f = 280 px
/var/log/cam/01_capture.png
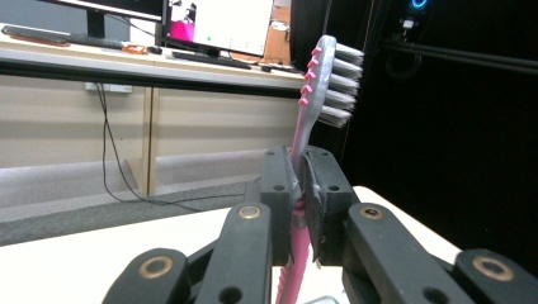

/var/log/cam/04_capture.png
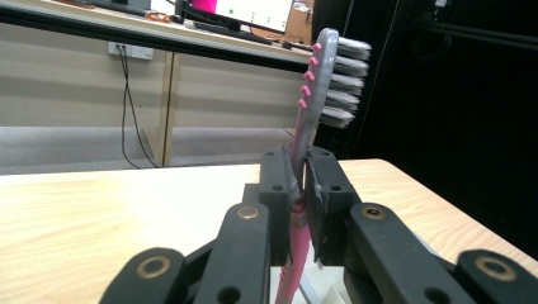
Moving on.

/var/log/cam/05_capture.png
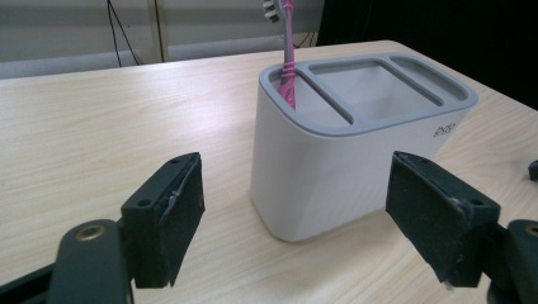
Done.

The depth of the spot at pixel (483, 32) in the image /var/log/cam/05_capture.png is 1.1 m.
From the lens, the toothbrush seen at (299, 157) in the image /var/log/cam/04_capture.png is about 0.1 m away.
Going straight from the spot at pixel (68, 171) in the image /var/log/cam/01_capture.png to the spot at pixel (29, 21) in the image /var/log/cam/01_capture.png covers 0.8 m.
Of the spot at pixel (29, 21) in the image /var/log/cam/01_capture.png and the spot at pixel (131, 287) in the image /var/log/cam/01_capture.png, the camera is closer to the spot at pixel (131, 287) in the image /var/log/cam/01_capture.png.
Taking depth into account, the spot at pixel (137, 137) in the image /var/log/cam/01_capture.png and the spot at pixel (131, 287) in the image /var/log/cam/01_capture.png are 1.4 m apart.
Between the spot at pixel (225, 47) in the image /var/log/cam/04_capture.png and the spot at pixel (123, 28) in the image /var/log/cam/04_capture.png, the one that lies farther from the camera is the spot at pixel (225, 47) in the image /var/log/cam/04_capture.png.
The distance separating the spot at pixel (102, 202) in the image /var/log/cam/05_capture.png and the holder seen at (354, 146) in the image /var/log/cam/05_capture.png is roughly 0.2 m.
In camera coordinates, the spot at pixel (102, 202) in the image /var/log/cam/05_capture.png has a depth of 0.2 m.
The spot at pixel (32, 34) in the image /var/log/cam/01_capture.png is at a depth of 1.1 m.
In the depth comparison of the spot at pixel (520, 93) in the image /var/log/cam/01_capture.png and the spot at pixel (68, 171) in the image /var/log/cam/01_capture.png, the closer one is the spot at pixel (520, 93) in the image /var/log/cam/01_capture.png.
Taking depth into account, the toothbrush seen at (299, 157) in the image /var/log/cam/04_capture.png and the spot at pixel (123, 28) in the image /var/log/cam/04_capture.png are 0.9 m apart.
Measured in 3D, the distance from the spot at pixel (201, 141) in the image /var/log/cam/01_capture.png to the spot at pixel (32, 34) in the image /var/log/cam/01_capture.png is 0.8 m.
